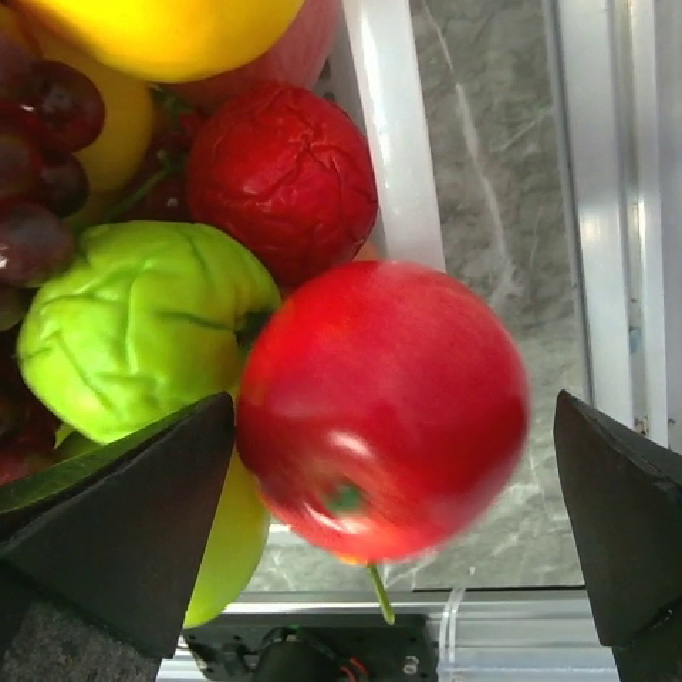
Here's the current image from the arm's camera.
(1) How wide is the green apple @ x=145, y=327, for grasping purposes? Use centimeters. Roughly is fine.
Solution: 5
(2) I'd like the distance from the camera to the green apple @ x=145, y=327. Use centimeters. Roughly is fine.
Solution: 14
